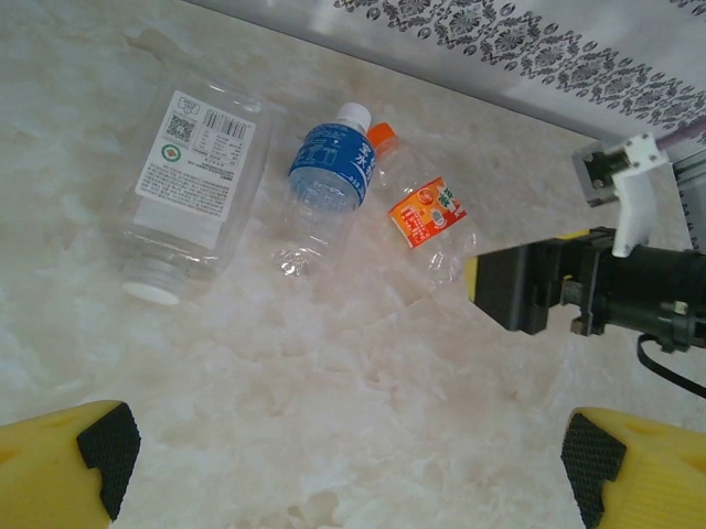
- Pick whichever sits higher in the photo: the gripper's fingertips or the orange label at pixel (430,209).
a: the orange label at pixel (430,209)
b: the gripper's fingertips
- a
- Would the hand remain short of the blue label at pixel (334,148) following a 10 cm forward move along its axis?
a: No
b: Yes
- b
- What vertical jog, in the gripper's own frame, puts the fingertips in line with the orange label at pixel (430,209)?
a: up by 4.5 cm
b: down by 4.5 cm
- b
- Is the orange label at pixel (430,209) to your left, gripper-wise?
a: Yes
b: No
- b
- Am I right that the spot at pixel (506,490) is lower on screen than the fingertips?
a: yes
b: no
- a
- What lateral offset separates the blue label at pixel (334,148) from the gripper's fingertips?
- Left by 1.1 cm.
